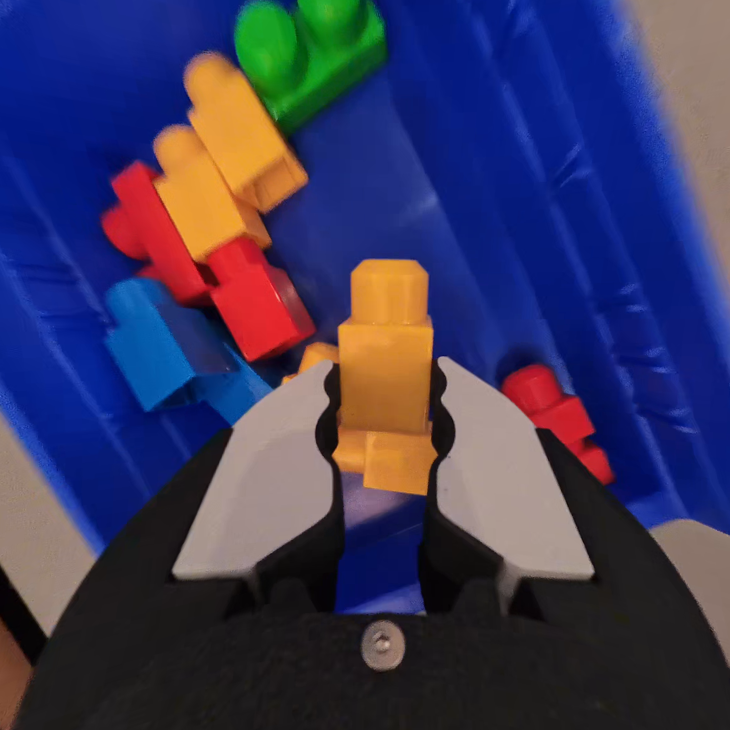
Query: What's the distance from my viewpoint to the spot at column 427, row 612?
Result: 17.9 centimeters
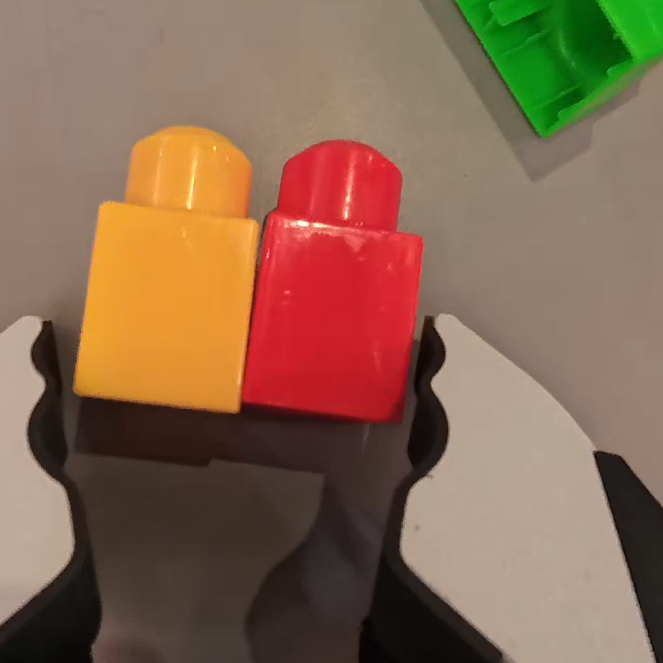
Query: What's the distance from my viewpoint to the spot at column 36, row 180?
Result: 13.9 centimeters
